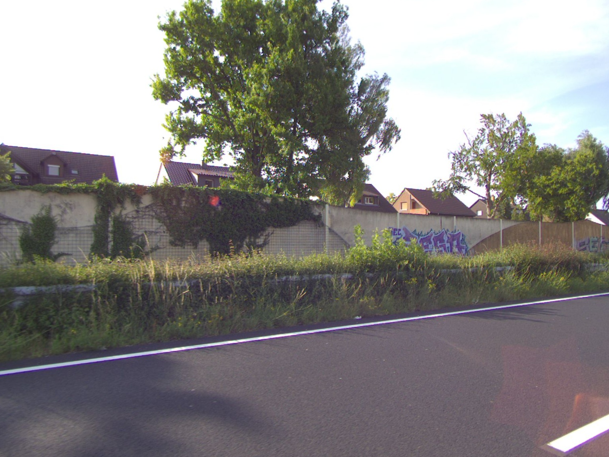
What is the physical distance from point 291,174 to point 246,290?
1792 centimetres

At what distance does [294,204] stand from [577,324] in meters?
16.2

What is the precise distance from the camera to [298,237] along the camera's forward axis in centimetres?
2265

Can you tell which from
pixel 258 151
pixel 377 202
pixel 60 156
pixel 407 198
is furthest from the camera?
pixel 407 198

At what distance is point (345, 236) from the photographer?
81.0 feet

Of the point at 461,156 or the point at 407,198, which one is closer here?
the point at 461,156

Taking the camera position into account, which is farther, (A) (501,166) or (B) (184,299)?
(A) (501,166)

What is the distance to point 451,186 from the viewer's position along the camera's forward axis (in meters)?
41.0

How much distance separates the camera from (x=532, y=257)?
1245 centimetres

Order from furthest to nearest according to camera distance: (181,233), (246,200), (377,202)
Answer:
1. (377,202)
2. (246,200)
3. (181,233)

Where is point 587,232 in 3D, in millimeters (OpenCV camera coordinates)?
(29023, 376, 42948)

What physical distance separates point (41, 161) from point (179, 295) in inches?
1461

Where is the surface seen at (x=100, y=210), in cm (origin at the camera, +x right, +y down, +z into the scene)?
(-893, -78, 1668)

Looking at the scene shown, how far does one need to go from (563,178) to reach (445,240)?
83.7ft

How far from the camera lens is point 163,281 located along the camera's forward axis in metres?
6.31

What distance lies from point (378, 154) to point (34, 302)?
25.2 m

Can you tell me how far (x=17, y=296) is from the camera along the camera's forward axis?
5.24 meters

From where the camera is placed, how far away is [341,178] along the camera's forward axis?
30500 millimetres

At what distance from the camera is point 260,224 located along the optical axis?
21056mm

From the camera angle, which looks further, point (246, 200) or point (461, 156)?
point (461, 156)

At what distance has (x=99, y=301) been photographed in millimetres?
5717

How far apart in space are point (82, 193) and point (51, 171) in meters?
27.5

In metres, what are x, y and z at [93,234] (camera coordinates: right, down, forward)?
(-9.19, 0.26, 16.53)
